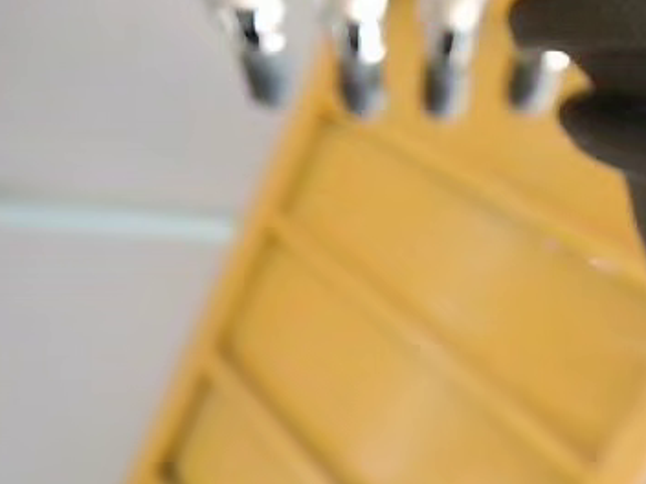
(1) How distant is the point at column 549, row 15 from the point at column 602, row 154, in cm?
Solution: 1.8 centimetres
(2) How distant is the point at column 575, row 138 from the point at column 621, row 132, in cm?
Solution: 0.8 centimetres
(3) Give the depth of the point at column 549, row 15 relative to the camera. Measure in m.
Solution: Close to 0.063 metres.
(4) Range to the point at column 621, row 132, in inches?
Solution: Estimated at 2.4 inches.
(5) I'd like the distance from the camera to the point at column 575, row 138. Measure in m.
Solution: The depth is 0.069 metres.
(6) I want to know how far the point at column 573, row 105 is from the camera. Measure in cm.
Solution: About 7.0 centimetres from the camera.
